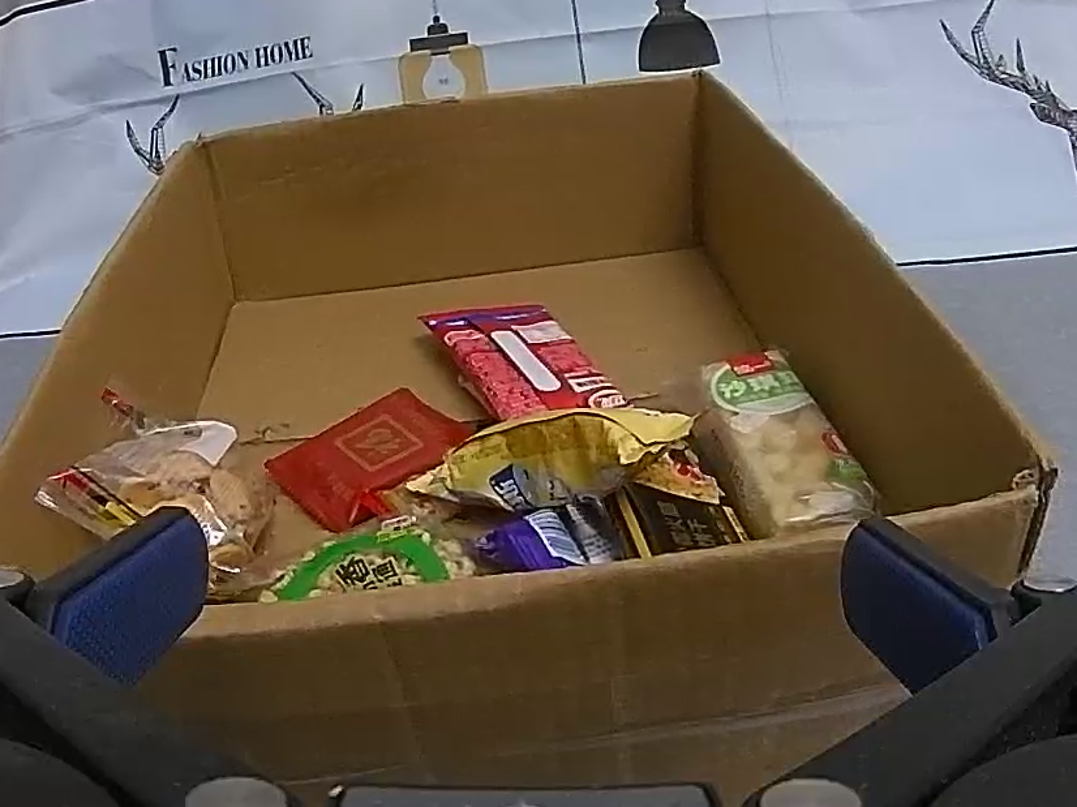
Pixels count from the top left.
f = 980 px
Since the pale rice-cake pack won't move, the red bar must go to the right in the image to meet it.
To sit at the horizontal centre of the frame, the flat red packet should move right.
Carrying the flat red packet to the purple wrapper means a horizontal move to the right in the frame.
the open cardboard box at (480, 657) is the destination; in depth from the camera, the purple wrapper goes closer
